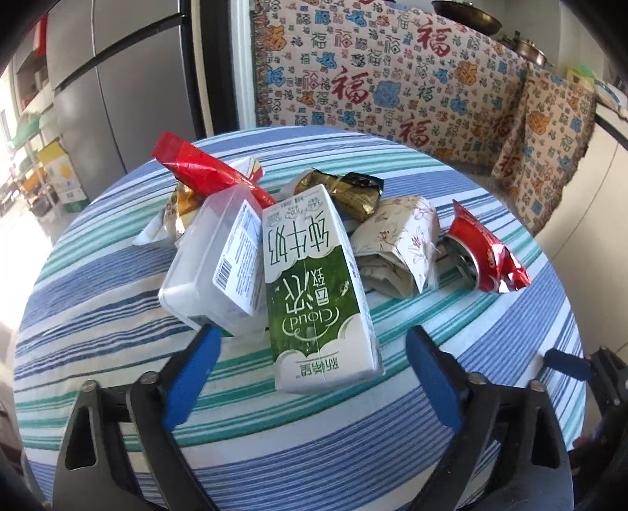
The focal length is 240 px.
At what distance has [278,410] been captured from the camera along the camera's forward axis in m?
0.12

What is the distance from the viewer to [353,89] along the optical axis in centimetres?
61.9

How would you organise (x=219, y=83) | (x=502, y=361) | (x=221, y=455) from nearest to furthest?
(x=221, y=455)
(x=502, y=361)
(x=219, y=83)

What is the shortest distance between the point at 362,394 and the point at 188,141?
2.990 feet

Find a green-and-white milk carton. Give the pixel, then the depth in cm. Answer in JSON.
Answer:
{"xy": [318, 291], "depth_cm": 11.6}

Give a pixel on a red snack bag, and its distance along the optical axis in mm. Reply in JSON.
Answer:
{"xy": [487, 252], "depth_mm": 142}

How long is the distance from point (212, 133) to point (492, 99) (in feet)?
3.30

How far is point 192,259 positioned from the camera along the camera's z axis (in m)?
0.12

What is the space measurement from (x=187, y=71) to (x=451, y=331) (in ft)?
2.94

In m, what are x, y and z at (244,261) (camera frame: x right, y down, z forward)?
(-0.039, 0.000, 0.136)

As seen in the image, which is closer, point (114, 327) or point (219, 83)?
point (114, 327)

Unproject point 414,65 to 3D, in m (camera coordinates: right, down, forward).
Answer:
(0.311, -0.600, 0.521)

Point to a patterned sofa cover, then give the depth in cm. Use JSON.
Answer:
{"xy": [393, 79], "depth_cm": 57.4}

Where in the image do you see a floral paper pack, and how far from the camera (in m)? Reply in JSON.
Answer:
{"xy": [397, 244], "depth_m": 0.149}

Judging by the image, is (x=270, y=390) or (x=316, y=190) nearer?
(x=270, y=390)

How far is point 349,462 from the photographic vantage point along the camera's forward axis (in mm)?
103

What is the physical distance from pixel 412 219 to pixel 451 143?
32.36 inches

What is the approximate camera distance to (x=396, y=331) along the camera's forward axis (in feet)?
0.52

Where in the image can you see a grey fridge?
[118, 79]

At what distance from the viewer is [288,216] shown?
0.500ft

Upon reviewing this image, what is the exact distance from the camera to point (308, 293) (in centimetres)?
11.8

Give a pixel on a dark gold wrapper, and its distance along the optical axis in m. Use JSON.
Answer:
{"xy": [349, 193], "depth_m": 0.204}

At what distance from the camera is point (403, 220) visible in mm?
165
